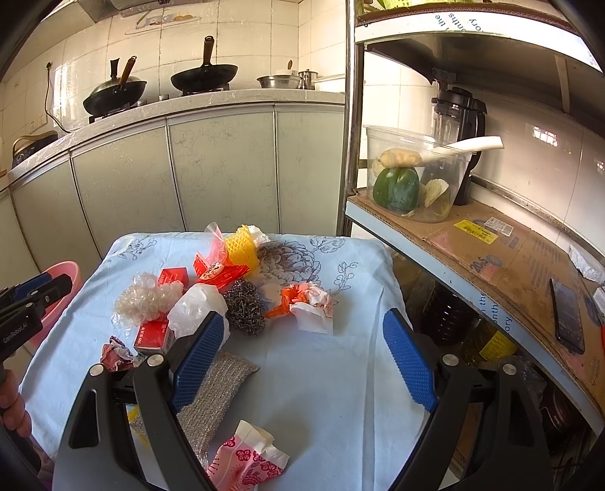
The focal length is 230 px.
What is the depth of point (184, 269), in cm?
29.9
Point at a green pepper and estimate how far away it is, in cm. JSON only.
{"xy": [397, 184], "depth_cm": 38.7}
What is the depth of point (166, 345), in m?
0.205
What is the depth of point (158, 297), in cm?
20.3
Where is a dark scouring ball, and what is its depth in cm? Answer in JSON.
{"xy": [244, 306], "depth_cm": 23.8}
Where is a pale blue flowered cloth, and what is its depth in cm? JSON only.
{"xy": [335, 403], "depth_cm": 17.7}
